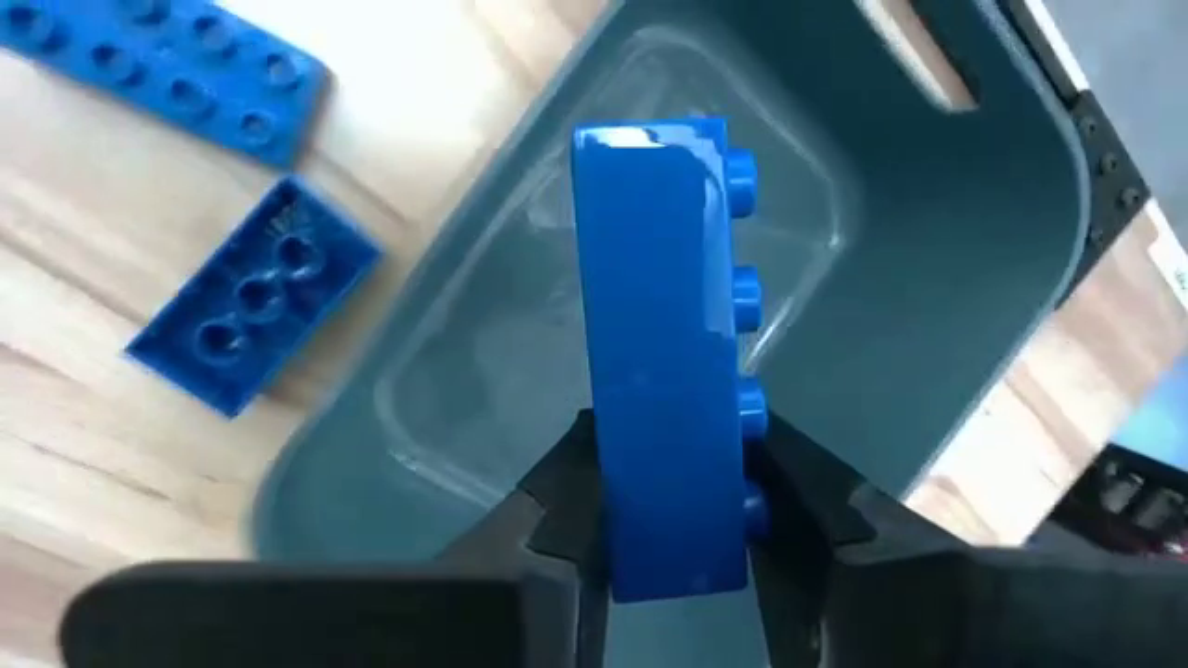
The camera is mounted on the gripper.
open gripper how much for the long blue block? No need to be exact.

0.02 m

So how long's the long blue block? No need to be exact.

0.06 m

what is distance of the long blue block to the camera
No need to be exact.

0.08 m

